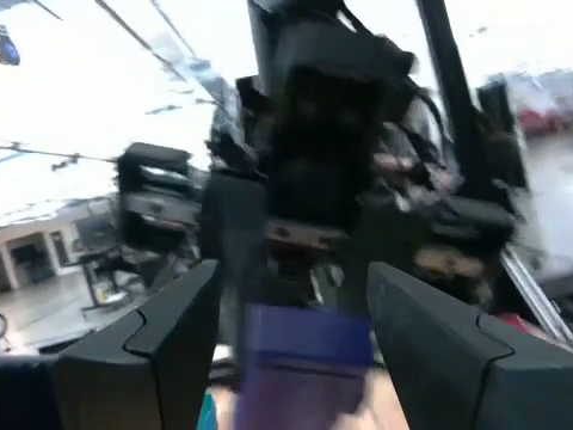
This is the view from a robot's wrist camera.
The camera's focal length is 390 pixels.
Input: Estimate the camera's range to the spot at pixel 498,326. (Unit: millimeters) Just the number.
Output: 70
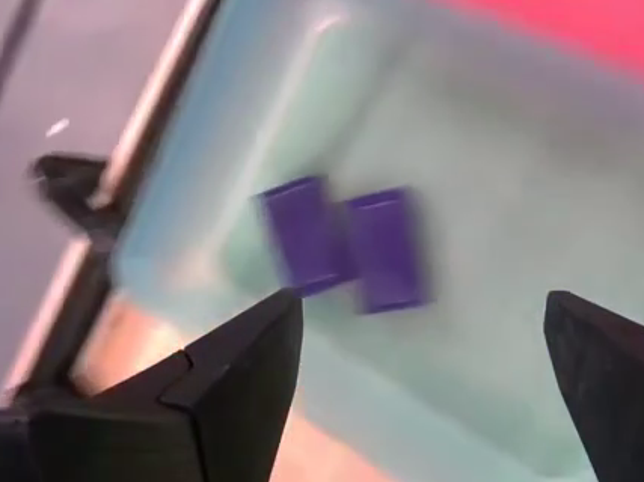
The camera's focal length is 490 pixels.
Input: Estimate the camera's range to the spot at pixel 225,360. (Unit: millimeters) Just the number.
Output: 74
